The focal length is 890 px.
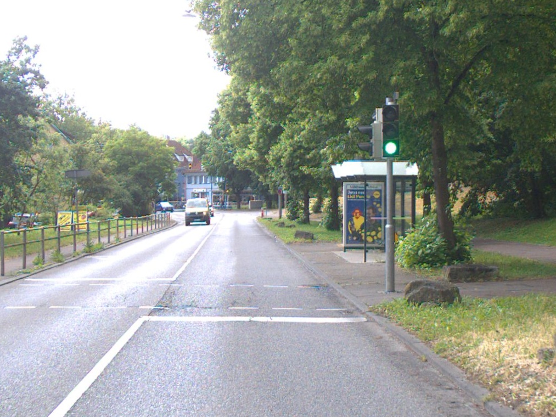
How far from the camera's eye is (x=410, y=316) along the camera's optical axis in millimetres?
11861

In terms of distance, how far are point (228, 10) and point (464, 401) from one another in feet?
41.8

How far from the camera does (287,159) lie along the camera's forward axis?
41548 millimetres

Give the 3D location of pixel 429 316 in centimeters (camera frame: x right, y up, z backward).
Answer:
(202, -139, -1191)

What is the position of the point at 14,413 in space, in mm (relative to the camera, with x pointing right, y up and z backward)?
(-2022, -1505, -6761)

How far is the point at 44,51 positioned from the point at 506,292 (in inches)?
856

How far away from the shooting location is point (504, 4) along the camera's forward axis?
18.5 meters

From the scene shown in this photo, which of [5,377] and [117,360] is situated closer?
[5,377]

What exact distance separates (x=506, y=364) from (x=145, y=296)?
928 cm

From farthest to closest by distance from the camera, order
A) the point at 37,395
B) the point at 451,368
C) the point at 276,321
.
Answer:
1. the point at 276,321
2. the point at 451,368
3. the point at 37,395

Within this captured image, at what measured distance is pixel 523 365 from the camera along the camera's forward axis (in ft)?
25.4

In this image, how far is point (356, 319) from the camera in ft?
42.1

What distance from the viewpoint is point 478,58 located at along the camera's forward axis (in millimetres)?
21730

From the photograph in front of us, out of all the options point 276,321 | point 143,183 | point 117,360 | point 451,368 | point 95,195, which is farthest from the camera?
point 143,183

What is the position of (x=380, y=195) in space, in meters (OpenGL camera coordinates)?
(3.33, 0.41, -28.99)

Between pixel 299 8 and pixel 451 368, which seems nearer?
pixel 451 368

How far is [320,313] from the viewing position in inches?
534

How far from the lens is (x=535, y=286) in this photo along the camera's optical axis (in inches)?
651

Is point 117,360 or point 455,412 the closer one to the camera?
point 455,412

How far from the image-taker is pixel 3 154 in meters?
29.3

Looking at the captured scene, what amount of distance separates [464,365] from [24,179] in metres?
25.4

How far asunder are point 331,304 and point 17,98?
17809 mm

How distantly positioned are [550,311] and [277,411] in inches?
249
